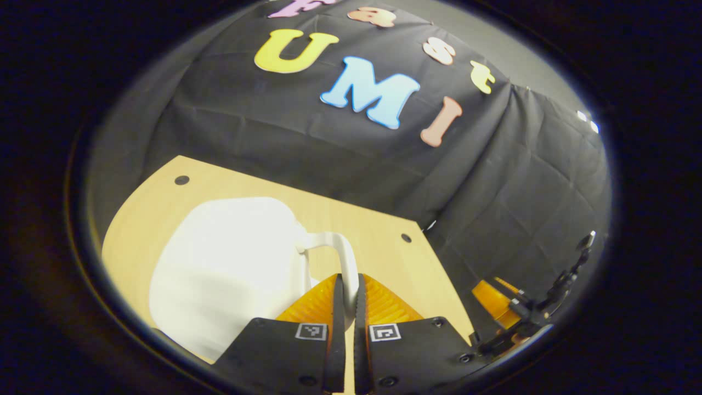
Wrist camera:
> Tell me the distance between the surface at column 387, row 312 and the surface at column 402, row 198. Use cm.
83.8 cm
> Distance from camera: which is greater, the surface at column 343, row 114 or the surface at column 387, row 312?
the surface at column 343, row 114
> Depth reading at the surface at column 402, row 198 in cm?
87.9 cm
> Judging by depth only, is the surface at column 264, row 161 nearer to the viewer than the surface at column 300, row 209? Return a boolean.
false
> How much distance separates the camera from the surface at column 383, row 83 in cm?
64.4 cm
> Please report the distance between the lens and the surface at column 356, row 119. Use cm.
71.6 cm
